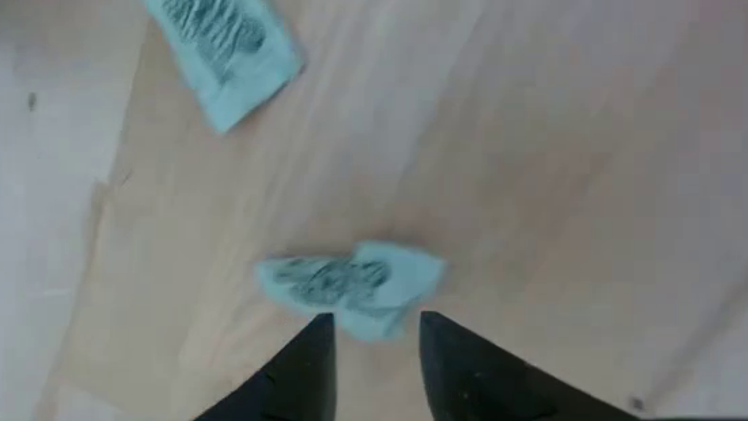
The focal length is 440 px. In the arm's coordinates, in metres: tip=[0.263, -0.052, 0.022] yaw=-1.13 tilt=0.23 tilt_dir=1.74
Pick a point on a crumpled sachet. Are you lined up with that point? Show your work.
Crumpled sachet: pixel (350, 283)
Going straight down, the gripper lands at: (388, 279)
Gap right in the image ≈ -0.012 m
Gap up in the image ≈ -0.002 m
Image right, in the arm's axes = (cos(yaw), sin(yaw)) = (cos(-1.13), sin(-1.13)) = (0.427, -0.904)
Image up, in the arm's axes = (-sin(yaw), cos(yaw)) = (0.904, 0.427)
Move = gap right * image right + gap up * image up = -0.012 * (0.427, -0.904) + (-0.002) * (0.904, 0.427) = (-0.007, 0.010) m
Goal = tip + move = (0.263, -0.052) + (-0.007, 0.010) = (0.256, -0.042) m
Distance to move = sqrt((-0.007)^2 + 0.010^2) = 0.012 m
Lined up (within 0.02 m)? 0.012 < 0.02, so yes
